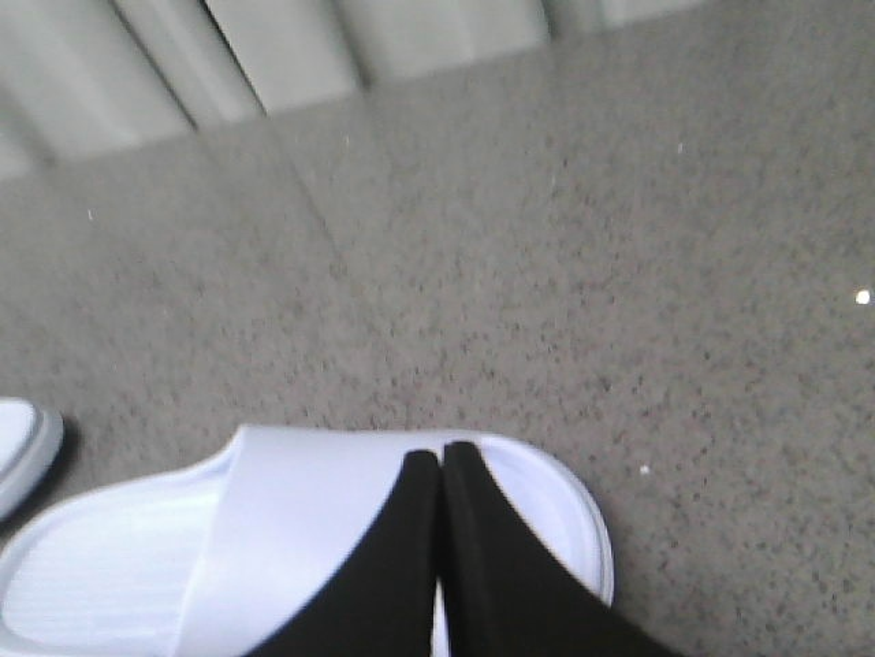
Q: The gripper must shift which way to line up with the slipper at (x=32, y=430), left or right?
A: Left.
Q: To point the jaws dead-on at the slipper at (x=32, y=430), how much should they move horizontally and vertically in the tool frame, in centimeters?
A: Left by 18.6 cm, down by 8.8 cm.
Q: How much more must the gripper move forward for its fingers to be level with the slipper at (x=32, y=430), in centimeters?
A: About 17.5 cm.
